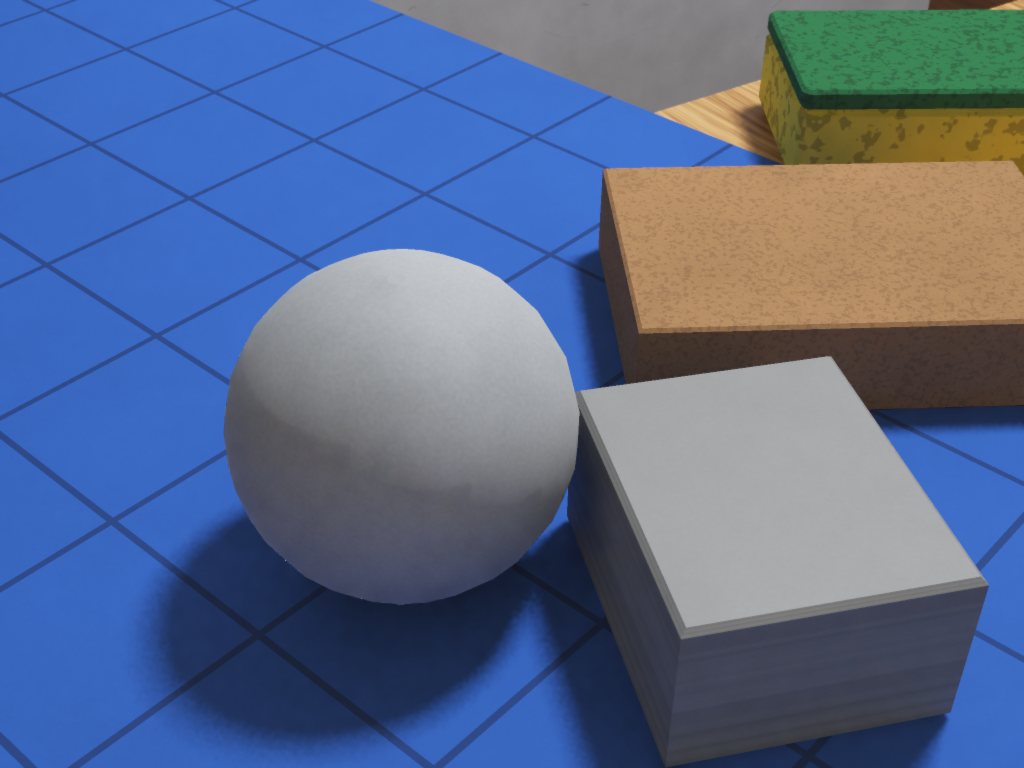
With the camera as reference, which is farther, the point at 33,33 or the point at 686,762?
the point at 33,33

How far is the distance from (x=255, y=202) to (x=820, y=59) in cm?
16.6

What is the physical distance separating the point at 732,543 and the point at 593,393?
4.7 centimetres

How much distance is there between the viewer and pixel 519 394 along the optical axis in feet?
0.814

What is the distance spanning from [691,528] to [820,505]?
24mm

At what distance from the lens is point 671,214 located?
0.352m

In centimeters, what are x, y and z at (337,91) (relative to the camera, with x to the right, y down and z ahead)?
(-5.6, -9.3, 45.7)

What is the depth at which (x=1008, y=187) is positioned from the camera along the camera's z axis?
36.4 centimetres

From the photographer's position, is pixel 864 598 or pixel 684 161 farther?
pixel 684 161

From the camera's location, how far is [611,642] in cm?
27.4

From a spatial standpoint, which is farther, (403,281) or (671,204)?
(671,204)

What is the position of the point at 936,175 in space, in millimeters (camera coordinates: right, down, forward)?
(109, -54, 369)

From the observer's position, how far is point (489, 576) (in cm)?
26.3

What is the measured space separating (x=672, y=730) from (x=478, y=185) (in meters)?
0.207

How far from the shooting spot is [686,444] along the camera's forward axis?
267mm

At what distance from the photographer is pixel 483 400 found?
244 mm

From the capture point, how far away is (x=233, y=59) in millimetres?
475
